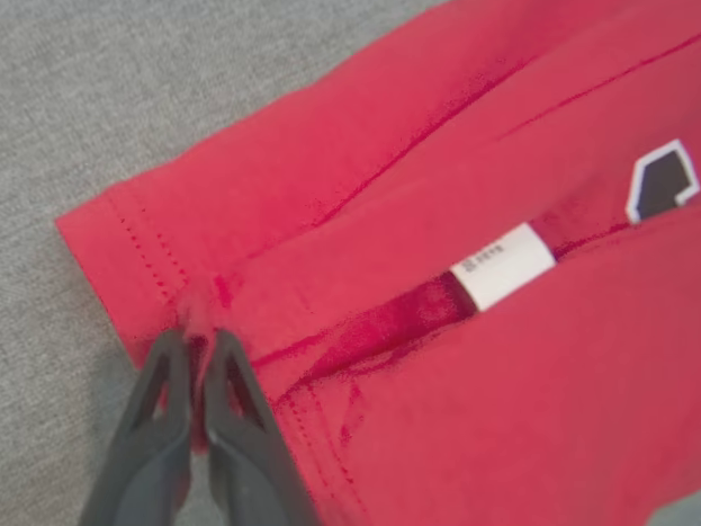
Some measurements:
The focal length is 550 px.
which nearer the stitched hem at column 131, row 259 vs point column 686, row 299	The stitched hem at column 131, row 259.
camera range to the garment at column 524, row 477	134 mm.
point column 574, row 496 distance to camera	140 mm.
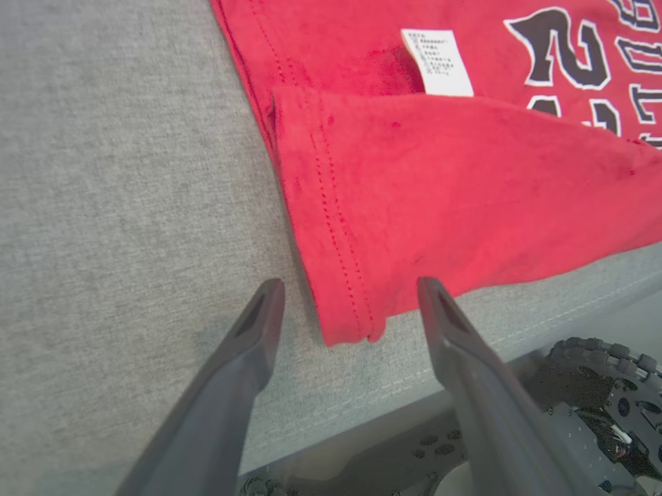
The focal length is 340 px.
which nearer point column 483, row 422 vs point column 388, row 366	Point column 483, row 422.
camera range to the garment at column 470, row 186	146 mm.
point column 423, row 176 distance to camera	138 mm.
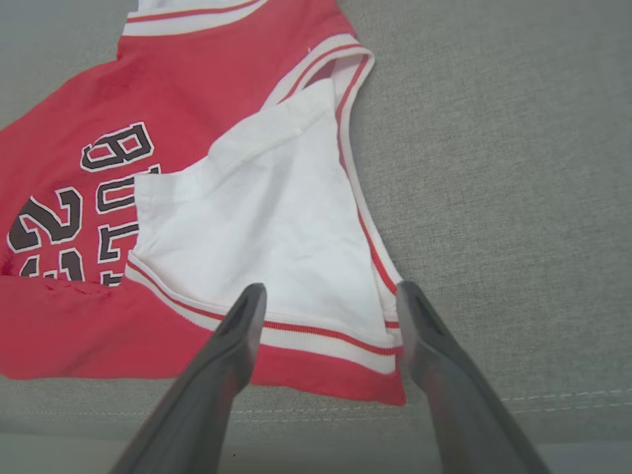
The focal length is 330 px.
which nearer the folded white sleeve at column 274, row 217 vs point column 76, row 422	The folded white sleeve at column 274, row 217.
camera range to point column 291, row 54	188 mm.
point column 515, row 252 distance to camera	137 mm.
